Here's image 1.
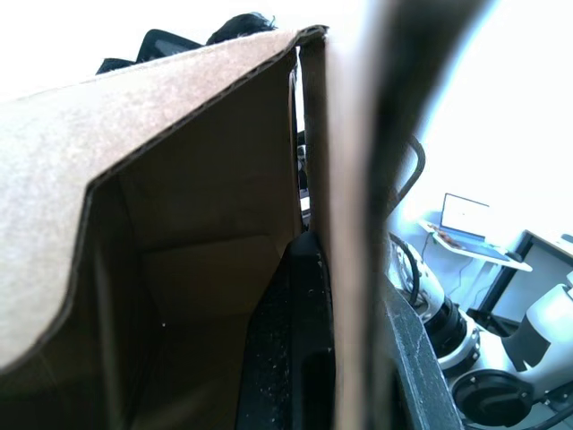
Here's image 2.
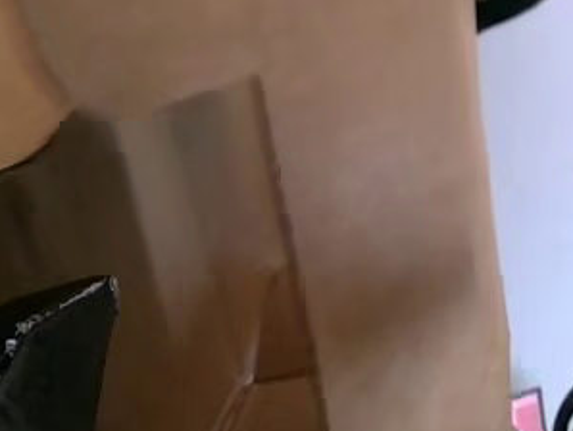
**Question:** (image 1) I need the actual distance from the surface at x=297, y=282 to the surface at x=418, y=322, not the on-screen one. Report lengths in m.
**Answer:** 0.025

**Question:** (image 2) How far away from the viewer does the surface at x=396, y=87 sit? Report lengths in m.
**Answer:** 0.085

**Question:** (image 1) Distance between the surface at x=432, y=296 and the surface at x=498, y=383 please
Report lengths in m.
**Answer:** 0.087

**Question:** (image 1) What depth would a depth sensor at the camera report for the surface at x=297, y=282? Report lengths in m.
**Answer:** 0.071

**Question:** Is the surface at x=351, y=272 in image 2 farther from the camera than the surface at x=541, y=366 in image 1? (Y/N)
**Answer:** N

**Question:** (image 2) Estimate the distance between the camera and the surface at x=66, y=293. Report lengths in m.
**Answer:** 0.083

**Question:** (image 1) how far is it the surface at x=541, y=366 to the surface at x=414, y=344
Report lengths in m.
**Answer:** 0.317

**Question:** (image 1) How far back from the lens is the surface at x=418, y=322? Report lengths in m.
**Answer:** 0.069

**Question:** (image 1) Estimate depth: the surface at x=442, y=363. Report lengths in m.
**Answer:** 0.297

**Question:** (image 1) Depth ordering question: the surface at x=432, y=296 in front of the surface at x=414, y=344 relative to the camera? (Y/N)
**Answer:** N

